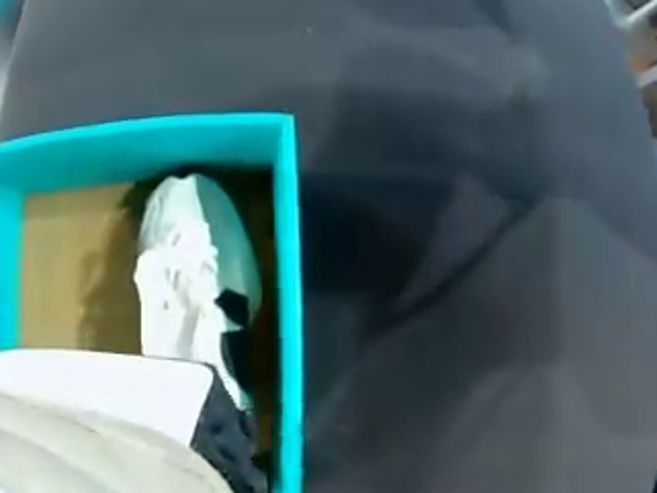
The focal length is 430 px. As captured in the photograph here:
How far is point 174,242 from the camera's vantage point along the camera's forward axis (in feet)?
1.10

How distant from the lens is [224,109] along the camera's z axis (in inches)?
18.02

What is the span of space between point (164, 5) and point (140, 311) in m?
0.39

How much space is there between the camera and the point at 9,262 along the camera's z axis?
0.36 meters

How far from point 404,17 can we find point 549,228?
0.33 metres

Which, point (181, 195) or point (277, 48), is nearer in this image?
point (181, 195)

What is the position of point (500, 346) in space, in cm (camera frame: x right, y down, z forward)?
(20.8, 10.8, 48.0)

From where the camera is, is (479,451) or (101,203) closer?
(101,203)

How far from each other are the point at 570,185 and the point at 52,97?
0.66 m

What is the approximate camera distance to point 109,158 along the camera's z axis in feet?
1.14

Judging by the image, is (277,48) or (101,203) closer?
(101,203)

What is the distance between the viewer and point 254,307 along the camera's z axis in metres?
0.38

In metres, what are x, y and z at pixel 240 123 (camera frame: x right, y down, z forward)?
(-0.063, -0.095, 0.318)

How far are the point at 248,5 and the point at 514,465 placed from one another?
662 mm

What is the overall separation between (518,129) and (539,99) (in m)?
0.08

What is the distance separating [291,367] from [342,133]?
0.921ft

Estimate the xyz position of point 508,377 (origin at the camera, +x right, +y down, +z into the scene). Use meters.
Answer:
(0.223, 0.145, 0.477)

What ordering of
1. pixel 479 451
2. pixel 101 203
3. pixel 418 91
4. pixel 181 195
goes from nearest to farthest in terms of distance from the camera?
pixel 181 195, pixel 101 203, pixel 479 451, pixel 418 91

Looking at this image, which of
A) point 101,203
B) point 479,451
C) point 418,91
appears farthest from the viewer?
point 418,91

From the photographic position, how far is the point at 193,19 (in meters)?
0.47

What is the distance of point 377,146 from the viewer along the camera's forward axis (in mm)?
483

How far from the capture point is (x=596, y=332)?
0.51 metres

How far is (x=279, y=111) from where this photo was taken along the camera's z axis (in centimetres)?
46.8
